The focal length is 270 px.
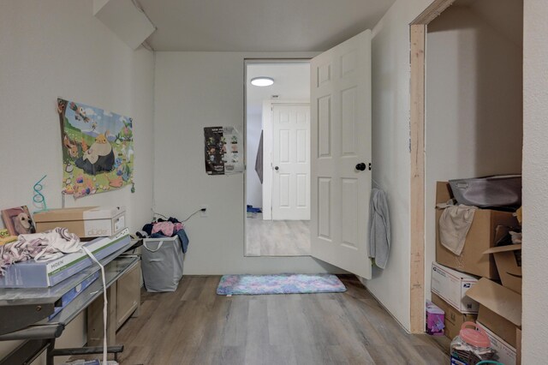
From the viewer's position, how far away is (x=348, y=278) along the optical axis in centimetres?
258

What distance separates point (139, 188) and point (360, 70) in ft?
6.84

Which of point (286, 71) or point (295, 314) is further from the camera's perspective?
point (286, 71)

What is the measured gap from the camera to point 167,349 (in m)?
1.56

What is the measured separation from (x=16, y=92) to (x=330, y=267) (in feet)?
8.47

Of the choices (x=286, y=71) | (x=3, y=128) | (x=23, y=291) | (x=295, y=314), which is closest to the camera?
(x=23, y=291)

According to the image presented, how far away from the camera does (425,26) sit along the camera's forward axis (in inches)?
66.2

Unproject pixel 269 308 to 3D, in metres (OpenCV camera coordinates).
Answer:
(-0.04, 0.95, 2.03)

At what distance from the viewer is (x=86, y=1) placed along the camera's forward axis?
1.61 m

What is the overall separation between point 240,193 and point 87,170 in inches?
53.0

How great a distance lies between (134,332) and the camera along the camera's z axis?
1740 mm

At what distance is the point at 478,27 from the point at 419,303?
191 cm

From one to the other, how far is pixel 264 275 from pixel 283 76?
2515mm

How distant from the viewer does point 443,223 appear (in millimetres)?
1792

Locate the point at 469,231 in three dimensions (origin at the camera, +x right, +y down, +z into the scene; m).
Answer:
(1.18, 0.30, 1.61)

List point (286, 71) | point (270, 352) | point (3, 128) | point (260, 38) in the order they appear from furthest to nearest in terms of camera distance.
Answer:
1. point (286, 71)
2. point (260, 38)
3. point (270, 352)
4. point (3, 128)

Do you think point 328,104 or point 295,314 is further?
point 328,104

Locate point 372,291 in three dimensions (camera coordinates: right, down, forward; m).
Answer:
(0.83, 0.92, 2.25)

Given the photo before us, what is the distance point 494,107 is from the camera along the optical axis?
1.87m

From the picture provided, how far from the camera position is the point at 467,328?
1467 mm

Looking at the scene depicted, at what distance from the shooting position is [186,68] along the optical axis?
2658mm

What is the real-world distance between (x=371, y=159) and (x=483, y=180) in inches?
27.5

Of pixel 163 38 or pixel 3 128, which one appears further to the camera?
pixel 163 38
